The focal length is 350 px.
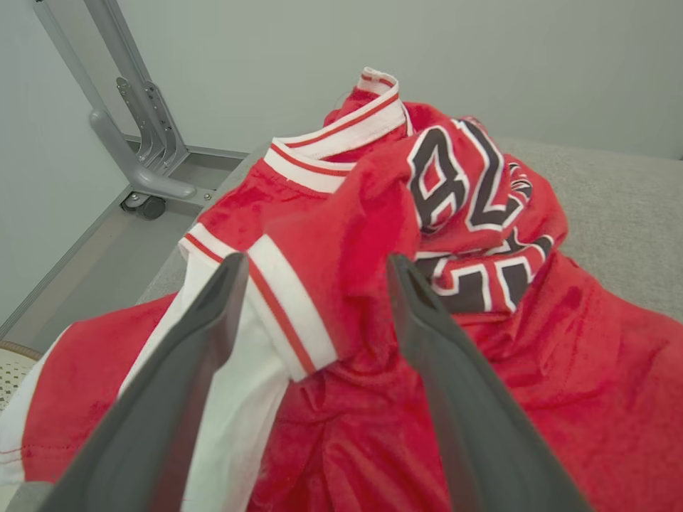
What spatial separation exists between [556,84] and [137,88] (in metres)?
0.678

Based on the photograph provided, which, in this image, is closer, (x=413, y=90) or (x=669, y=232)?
(x=669, y=232)

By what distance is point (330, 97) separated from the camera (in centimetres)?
56.8

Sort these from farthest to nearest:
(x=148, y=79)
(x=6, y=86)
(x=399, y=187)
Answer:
1. (x=148, y=79)
2. (x=6, y=86)
3. (x=399, y=187)

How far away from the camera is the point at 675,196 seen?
234mm

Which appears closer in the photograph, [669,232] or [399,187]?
[399,187]

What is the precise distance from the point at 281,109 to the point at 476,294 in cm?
56.3

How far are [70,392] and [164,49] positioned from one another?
58.8 centimetres

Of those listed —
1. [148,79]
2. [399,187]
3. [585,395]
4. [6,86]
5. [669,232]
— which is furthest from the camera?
[148,79]

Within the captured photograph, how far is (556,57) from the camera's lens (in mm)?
469

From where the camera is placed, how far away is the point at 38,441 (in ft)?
0.414

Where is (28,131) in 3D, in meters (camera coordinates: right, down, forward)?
(-0.463, -0.184, 0.451)

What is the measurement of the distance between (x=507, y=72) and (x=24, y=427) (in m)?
0.612

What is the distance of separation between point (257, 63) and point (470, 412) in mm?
594

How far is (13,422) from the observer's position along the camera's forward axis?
129mm

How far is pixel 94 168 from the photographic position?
0.578 m

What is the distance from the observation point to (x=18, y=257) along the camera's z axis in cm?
48.3

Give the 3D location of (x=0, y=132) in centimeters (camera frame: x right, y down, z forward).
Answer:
(-47.3, -17.2, 41.6)

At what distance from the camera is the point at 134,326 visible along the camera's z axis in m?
0.162

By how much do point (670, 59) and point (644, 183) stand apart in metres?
0.362

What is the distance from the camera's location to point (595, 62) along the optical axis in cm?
46.8

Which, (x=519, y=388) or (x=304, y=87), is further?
(x=304, y=87)

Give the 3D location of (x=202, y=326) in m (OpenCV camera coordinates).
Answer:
(-0.032, 0.016, 0.078)
